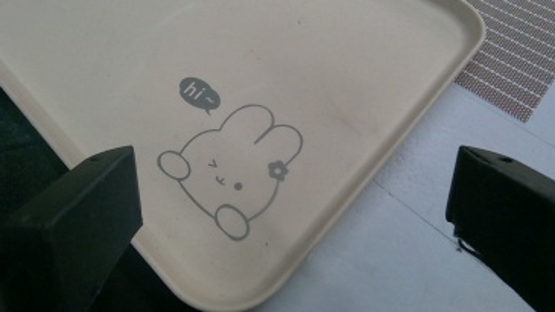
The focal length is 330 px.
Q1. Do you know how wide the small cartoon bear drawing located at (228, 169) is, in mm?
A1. 66 millimeters.

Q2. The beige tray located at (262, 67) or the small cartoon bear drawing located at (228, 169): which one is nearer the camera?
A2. The small cartoon bear drawing.

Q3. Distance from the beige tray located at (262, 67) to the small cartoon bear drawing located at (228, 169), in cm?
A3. 7.7 centimeters.

